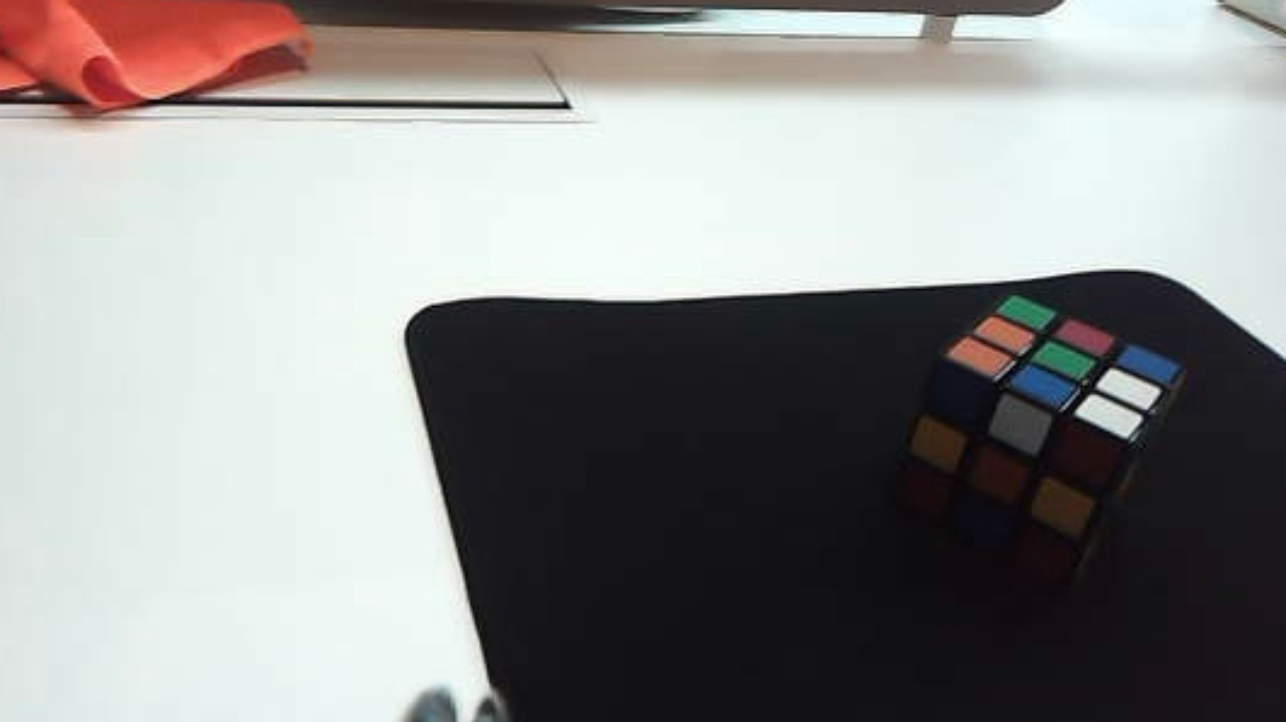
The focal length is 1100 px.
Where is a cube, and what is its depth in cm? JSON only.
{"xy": [1045, 405], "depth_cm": 31.2}
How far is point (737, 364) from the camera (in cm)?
41.6
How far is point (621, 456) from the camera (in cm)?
36.2
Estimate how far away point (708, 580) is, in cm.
31.9
